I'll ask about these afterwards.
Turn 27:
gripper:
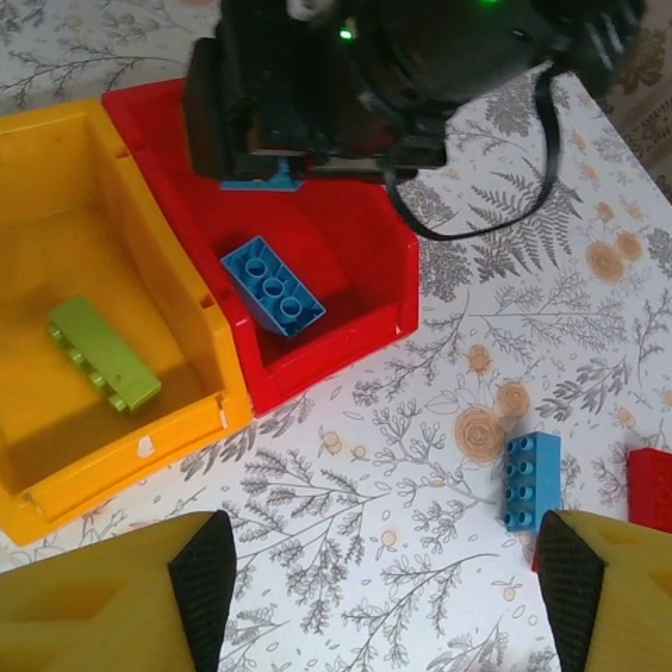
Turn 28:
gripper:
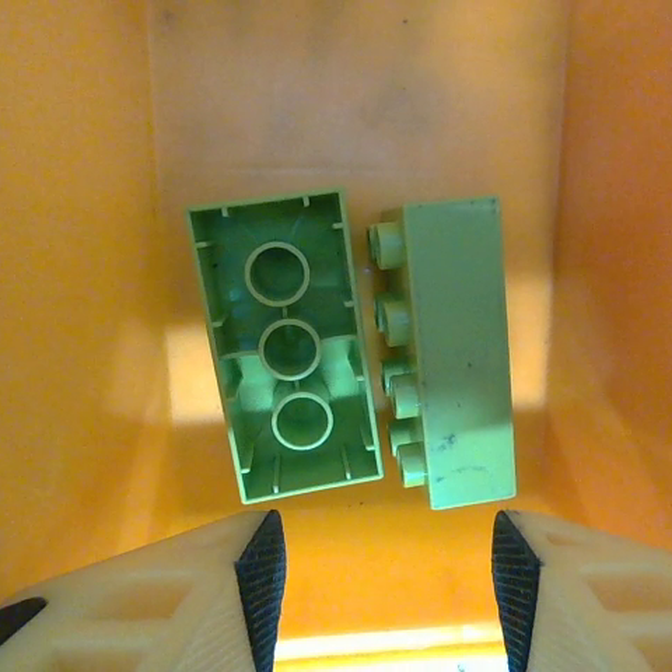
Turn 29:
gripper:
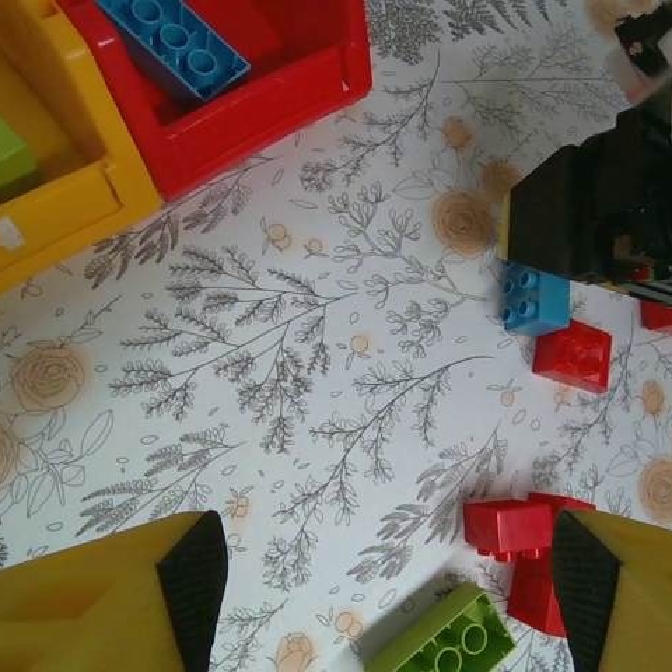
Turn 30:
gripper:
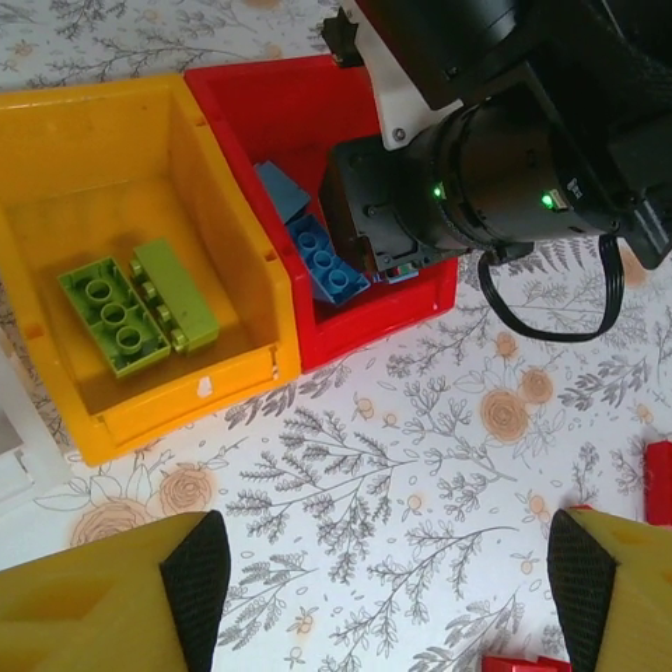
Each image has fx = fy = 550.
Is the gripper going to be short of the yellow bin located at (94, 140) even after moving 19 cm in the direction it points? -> Yes.
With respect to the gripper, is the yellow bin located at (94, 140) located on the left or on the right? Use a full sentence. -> To line up with the yellow bin located at (94, 140), the gripper must shift left.
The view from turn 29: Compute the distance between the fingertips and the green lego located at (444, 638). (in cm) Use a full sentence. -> From the fingertips, the distance to the green lego located at (444, 638) comes to 18.9 cm.
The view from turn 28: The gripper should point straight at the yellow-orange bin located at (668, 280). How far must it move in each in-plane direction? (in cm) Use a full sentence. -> The end effector points straight at the yellow-orange bin located at (668, 280) after shifting 5.1 cm to the right and 3.8 cm up.
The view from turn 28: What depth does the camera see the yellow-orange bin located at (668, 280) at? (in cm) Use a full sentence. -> The yellow-orange bin located at (668, 280) has a depth from the camera of 10.0 cm.
